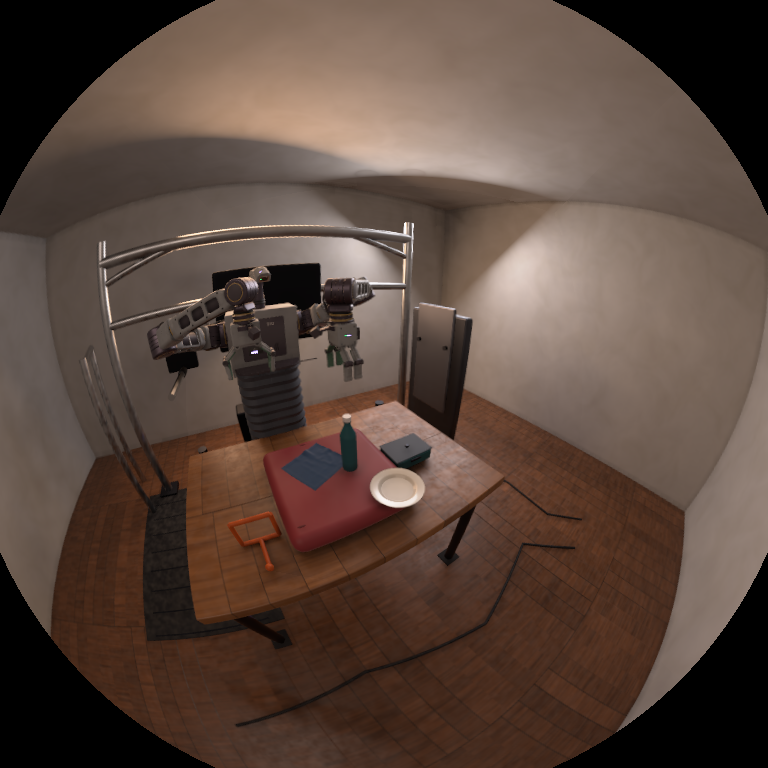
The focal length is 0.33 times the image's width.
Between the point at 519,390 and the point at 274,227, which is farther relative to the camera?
the point at 519,390

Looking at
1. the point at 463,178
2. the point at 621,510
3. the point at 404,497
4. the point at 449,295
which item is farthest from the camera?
the point at 449,295

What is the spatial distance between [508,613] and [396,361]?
3128 mm

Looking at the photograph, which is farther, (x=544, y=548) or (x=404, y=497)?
(x=544, y=548)

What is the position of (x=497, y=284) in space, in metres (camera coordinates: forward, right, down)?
(2.694, 1.379, -1.209)

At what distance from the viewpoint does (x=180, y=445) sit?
6.731 ft

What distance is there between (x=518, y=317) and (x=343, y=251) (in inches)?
83.80

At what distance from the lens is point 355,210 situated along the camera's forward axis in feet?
7.823

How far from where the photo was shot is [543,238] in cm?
200.8

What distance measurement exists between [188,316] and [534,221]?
3083mm

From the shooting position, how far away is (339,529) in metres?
0.643

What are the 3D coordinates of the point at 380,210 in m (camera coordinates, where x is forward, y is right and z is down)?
(2.533, -0.042, -2.077)

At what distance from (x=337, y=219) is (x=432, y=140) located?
1.451 metres

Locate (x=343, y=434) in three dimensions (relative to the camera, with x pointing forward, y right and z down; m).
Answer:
(0.798, -0.131, 0.163)

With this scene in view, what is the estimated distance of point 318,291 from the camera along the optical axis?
5.019ft

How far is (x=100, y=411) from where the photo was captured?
860 millimetres

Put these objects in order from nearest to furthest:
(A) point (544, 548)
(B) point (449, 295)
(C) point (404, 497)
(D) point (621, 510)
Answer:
(C) point (404, 497) → (A) point (544, 548) → (D) point (621, 510) → (B) point (449, 295)

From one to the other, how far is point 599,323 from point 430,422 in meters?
1.961

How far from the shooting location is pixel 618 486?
155.3 cm

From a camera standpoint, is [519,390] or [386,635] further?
[519,390]

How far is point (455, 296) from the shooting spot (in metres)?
3.311

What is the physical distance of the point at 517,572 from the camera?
3.609 feet

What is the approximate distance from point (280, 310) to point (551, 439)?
2.861 meters
